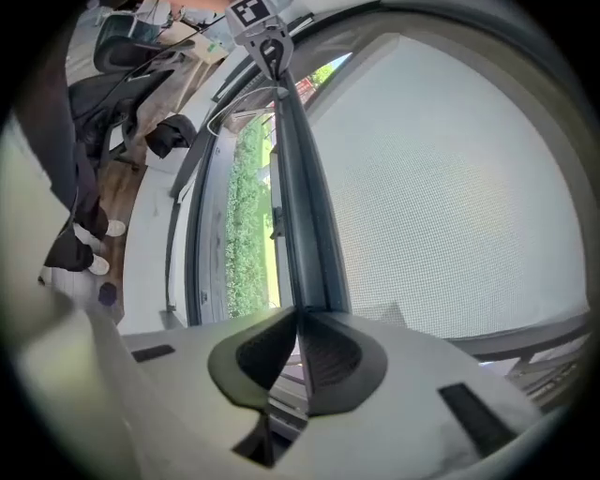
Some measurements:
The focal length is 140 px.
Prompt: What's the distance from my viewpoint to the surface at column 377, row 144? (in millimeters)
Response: ~271 millimeters

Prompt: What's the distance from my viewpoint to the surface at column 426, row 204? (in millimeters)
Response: ~199 millimeters

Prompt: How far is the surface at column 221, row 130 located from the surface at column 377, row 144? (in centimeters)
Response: ~58.6 centimeters

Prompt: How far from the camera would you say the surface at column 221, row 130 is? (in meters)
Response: ~0.462 meters

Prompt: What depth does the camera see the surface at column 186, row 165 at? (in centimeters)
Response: ~67.1 centimeters

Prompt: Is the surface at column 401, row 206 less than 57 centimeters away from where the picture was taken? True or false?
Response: true

